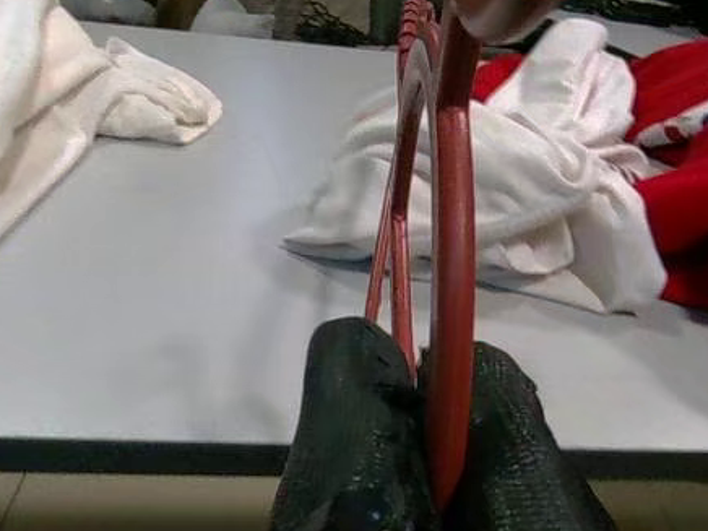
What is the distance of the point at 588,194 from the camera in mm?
313

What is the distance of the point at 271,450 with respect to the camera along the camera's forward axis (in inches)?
8.77

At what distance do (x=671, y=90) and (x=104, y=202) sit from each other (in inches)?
17.25

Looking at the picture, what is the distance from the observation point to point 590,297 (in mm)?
322

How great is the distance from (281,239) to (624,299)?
0.579ft

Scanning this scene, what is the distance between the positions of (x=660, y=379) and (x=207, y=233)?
233 mm

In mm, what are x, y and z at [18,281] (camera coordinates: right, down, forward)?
(-148, 8, 294)

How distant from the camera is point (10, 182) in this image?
1.184ft

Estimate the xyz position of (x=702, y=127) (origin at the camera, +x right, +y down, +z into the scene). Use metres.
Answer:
(0.228, -0.090, 0.432)

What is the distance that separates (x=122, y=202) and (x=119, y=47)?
338mm

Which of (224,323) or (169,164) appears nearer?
(224,323)

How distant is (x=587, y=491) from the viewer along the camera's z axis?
0.199ft

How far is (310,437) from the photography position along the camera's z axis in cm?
6.7

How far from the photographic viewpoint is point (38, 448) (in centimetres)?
21.6

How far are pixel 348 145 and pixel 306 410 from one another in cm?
28.2

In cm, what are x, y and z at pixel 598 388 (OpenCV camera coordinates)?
(10.1, 5.1, 26.8)

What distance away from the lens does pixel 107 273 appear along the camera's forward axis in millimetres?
309

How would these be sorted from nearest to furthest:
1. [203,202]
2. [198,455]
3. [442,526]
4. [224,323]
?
1. [442,526]
2. [198,455]
3. [224,323]
4. [203,202]

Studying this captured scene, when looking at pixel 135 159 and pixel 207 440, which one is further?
pixel 135 159

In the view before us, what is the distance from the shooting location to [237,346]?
0.884 feet

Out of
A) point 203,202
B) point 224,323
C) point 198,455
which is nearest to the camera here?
point 198,455

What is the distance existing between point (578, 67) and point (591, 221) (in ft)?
0.988

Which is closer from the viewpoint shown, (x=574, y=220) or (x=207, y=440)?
(x=207, y=440)
